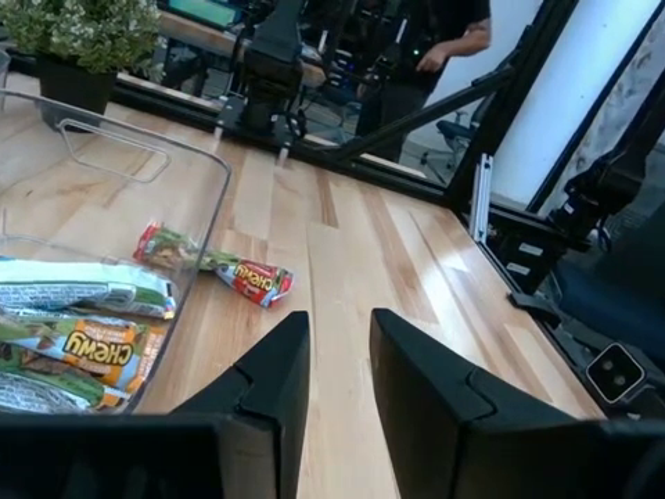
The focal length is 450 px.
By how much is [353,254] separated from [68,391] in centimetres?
35.6

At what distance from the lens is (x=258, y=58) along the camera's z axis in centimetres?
63.7

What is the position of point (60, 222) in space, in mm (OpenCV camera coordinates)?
(-237, -24, 374)

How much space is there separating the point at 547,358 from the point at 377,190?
0.392m

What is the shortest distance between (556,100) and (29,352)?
3671mm

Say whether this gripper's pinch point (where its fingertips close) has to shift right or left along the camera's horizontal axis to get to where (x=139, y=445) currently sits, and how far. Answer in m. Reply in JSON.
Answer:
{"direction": "left", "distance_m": 0.018}

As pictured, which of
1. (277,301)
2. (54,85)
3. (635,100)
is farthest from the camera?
(635,100)

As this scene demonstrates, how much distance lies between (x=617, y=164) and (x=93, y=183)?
0.801 m

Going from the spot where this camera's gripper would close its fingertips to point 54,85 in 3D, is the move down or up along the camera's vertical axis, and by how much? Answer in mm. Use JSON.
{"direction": "up", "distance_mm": 209}

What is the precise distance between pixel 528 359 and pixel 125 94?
26.63 inches

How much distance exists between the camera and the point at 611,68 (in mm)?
3031

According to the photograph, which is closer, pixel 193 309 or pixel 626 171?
pixel 193 309

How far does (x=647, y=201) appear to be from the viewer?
2128 mm

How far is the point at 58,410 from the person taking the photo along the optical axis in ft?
0.690

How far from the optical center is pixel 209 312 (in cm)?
34.6

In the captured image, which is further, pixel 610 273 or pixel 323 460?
pixel 610 273

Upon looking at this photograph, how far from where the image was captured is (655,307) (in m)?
2.052

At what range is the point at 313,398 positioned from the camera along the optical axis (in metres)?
0.312

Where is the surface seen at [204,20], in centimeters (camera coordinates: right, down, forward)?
(-62.7, -111.7, 214.8)

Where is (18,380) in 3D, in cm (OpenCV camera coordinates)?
(-15.8, 6.6, 21.4)

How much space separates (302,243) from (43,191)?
10.36 inches

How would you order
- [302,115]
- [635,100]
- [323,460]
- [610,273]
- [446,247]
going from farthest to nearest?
[635,100]
[610,273]
[302,115]
[446,247]
[323,460]

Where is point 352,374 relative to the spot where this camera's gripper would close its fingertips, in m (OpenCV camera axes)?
(0.012, 0.077, 0.237)

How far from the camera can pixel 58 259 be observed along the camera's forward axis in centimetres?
33.4

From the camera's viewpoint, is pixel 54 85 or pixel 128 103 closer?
pixel 54 85

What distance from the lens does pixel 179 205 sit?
1.569 ft

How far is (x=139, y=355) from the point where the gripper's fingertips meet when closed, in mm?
173
